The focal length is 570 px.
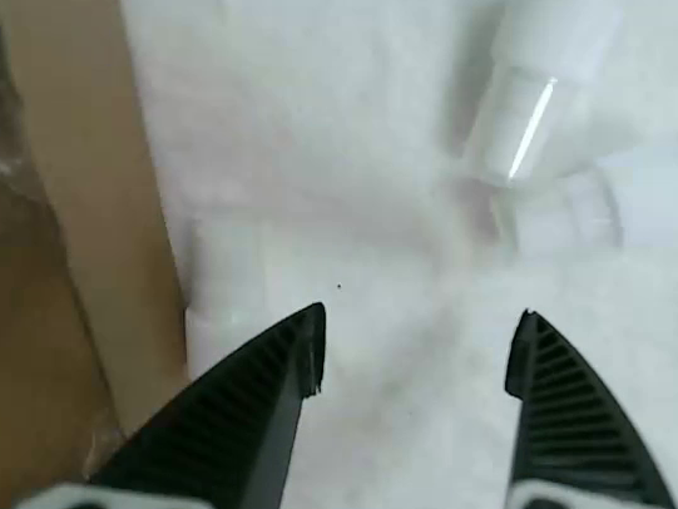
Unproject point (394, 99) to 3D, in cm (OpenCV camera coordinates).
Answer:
(1.4, -3.9, 14.4)

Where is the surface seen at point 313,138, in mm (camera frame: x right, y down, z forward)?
(-7, -30, 148)

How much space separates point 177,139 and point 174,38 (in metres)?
0.025

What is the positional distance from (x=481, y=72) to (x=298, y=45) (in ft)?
0.150

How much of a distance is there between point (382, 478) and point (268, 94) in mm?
121

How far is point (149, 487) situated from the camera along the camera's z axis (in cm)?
8.3

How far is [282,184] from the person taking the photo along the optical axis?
152mm

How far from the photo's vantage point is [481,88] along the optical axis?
141 millimetres

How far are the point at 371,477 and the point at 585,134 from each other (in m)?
0.119

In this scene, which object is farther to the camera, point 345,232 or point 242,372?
point 345,232

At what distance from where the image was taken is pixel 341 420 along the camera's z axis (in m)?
0.174

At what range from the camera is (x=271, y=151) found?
0.492ft

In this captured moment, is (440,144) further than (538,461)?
Yes

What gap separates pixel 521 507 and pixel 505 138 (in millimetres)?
91

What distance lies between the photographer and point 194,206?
6.18 inches

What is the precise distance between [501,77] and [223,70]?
0.069 metres

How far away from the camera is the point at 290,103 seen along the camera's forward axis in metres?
0.146

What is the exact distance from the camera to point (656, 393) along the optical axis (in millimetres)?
163

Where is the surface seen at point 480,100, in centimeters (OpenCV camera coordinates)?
(3.5, -3.8, 14.2)

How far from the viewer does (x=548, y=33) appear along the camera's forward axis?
0.442 feet
